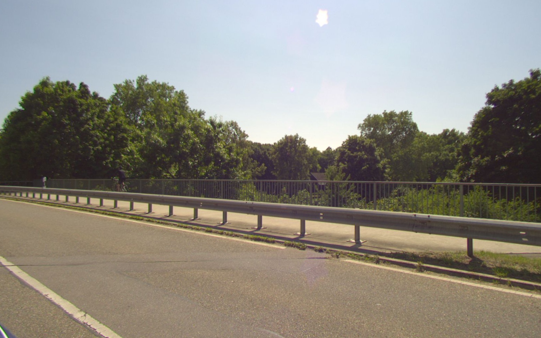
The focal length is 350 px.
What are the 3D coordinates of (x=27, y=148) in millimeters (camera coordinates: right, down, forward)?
(-23124, -1874, 33993)

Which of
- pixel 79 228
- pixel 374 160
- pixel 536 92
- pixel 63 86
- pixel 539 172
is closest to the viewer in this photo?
pixel 79 228

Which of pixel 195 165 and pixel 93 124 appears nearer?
pixel 195 165

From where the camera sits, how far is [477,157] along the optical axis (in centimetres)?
3010

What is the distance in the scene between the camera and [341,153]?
47424 millimetres

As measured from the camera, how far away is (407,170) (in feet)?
223

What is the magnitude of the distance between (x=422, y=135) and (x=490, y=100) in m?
45.5

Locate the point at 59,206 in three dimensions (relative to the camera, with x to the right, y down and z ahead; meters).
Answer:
(-8.89, 1.55, 15.03)

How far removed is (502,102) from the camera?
3114 centimetres

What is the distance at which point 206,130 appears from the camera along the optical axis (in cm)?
2503

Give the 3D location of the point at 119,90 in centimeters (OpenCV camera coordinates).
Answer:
(-2401, -1228, 5641)

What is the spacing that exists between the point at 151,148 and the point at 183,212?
589 inches

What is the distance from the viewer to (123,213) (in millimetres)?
11626

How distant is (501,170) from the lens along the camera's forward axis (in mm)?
28982

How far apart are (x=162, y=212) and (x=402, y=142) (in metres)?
68.0

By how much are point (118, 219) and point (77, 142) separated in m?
28.4

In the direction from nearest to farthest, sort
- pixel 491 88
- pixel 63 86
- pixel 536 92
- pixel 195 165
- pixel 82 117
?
pixel 195 165 < pixel 536 92 < pixel 491 88 < pixel 82 117 < pixel 63 86

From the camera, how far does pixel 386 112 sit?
245ft

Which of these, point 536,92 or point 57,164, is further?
point 57,164

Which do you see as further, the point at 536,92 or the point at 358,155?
the point at 358,155

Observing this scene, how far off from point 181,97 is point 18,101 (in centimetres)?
2188

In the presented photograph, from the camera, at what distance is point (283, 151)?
72.5 m

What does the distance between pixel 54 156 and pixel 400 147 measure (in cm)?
6239
